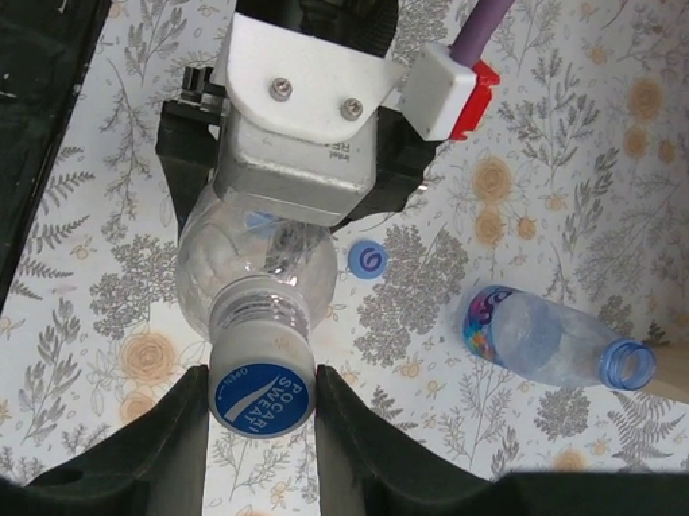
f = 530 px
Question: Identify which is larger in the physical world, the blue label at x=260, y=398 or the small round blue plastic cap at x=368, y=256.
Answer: small round blue plastic cap

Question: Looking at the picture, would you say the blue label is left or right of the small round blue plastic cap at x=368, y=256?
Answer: left

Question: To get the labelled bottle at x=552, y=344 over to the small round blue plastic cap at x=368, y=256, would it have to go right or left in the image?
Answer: left

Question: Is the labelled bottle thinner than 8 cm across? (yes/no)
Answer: yes

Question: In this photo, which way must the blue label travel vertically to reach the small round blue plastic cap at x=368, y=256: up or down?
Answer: up

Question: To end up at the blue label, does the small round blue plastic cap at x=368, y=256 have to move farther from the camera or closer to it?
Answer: closer

